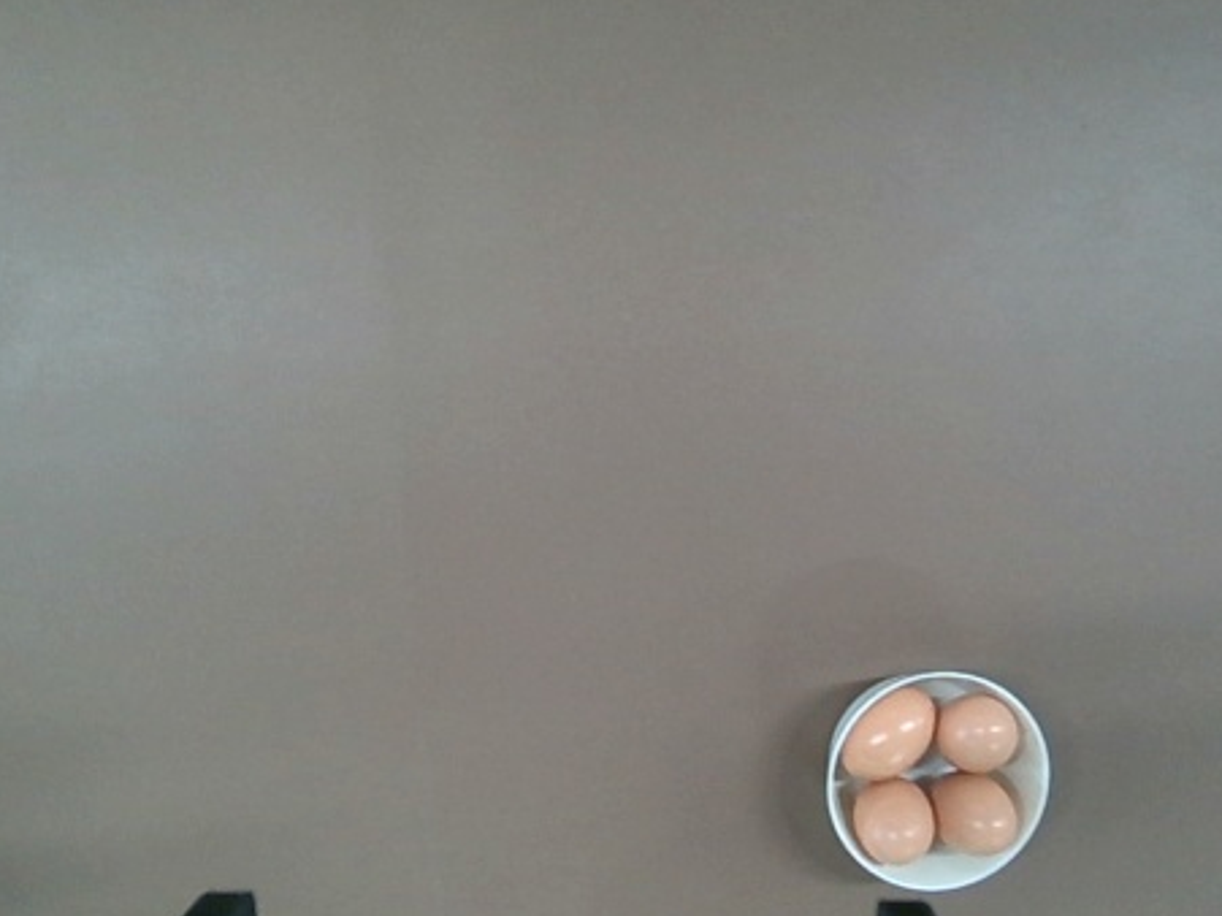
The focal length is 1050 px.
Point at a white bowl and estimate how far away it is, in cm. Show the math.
Location: (944, 868)
Opposite edges: (827, 781), (1049, 781)
Apparent span = 1049 - 827 = 222 px
Actual span: about 11.7 cm
Depth = focal length * actual span / apparent span = 1050 * 11.7 / 222 = 55.3 cm
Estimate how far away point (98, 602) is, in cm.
55.8
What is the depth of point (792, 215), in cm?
55.6
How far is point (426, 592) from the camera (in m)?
0.57
